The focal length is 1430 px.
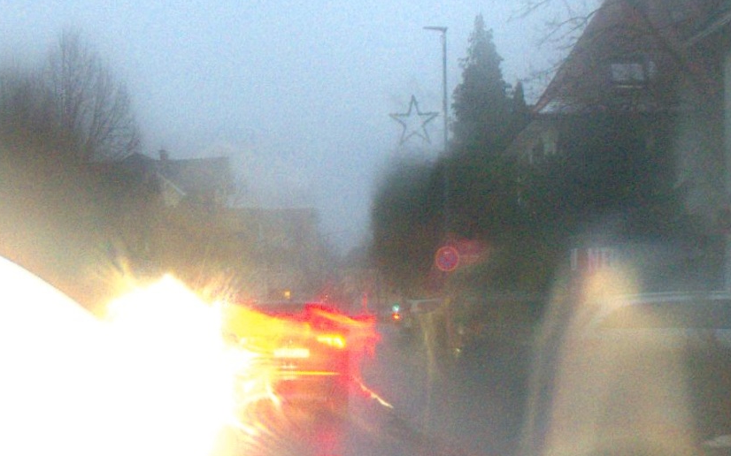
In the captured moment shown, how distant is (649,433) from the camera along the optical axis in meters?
17.3

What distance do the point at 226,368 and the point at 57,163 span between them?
27858 mm

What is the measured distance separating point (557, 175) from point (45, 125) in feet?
61.6

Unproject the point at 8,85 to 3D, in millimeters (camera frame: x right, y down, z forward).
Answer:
(-11928, -4542, 47580)

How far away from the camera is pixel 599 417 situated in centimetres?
1834

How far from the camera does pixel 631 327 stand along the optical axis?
60.5 ft

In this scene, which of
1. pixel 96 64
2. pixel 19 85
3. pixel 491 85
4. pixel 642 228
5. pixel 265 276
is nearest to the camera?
pixel 265 276

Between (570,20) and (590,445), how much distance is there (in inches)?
835

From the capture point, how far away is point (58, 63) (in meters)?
59.1

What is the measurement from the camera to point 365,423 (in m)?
18.6

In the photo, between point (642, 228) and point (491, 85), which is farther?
point (491, 85)

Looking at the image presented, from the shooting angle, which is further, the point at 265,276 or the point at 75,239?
the point at 75,239

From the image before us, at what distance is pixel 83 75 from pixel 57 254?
12.8 m

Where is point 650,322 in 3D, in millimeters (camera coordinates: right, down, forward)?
(3642, 1154, 18390)

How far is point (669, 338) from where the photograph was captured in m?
18.4

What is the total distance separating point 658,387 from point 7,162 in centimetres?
3390

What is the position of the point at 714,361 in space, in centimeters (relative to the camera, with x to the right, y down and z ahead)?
(370, 136, 1530)

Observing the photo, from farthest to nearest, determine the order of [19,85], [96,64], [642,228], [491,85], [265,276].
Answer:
[491,85]
[96,64]
[19,85]
[642,228]
[265,276]

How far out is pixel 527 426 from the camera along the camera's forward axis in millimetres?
17899

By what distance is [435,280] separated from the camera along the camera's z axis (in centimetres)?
3697

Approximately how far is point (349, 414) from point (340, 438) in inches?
14.6

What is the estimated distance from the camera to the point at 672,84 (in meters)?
33.1
